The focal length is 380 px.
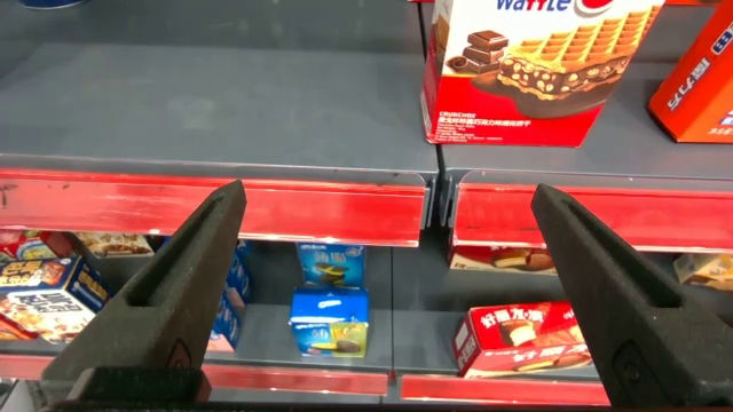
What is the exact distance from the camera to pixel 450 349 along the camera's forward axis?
554 millimetres

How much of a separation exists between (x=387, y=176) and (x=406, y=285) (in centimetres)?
42.3

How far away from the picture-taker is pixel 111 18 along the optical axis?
35.0cm

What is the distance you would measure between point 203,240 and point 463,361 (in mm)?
507

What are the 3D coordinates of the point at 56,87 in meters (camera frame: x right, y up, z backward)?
(-0.236, 0.088, -0.282)

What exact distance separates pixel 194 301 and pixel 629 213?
0.243 meters

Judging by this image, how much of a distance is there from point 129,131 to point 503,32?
0.788 feet

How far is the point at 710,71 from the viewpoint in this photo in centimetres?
22.2

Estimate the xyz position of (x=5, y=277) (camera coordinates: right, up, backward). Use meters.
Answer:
(-0.442, -0.092, -0.452)

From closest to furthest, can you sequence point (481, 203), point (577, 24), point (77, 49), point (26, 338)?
1. point (577, 24)
2. point (481, 203)
3. point (77, 49)
4. point (26, 338)

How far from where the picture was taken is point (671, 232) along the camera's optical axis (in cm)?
22.8

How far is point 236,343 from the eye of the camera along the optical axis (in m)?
0.552

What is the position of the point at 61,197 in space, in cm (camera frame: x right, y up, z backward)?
(-19.1, 0.3, -23.1)

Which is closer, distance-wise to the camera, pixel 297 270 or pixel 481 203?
pixel 481 203

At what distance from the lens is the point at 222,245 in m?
0.100

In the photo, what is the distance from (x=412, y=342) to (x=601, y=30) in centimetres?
48.4

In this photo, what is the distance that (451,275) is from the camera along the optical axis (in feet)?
2.059

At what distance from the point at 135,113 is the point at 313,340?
1.167 feet

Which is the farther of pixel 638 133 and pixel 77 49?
pixel 77 49

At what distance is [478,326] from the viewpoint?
0.475m

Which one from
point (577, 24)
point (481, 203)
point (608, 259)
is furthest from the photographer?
point (481, 203)

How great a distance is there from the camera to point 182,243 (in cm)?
9.0
